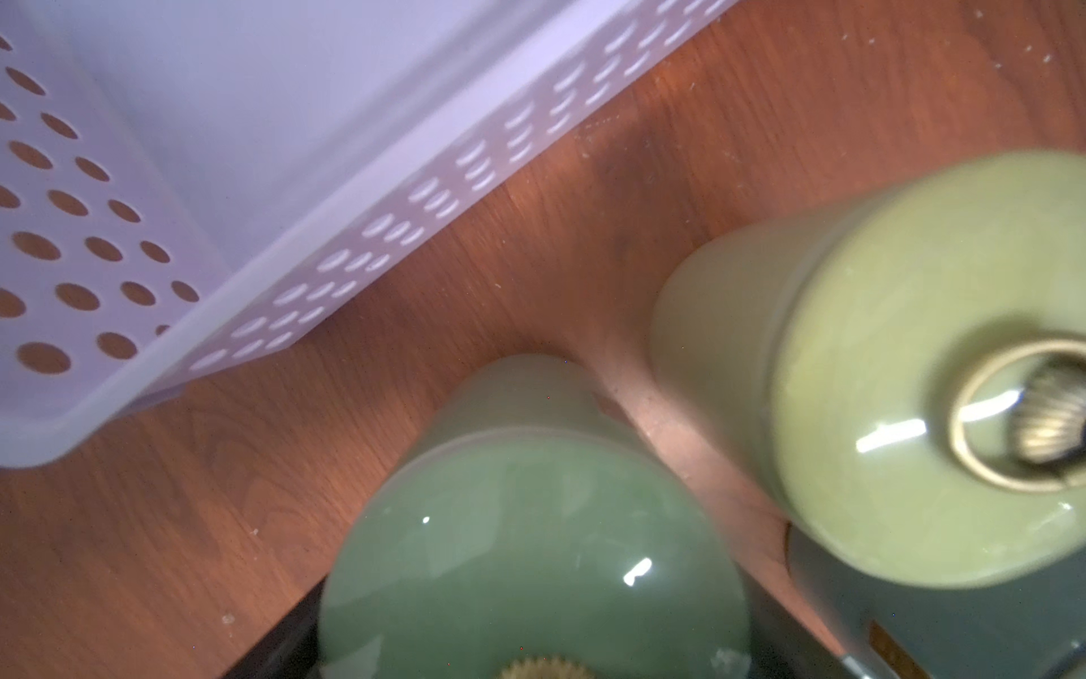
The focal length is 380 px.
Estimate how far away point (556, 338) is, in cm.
15.5
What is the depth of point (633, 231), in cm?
14.8
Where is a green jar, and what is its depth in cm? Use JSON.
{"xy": [827, 321], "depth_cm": 6.5}
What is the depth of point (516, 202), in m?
0.15
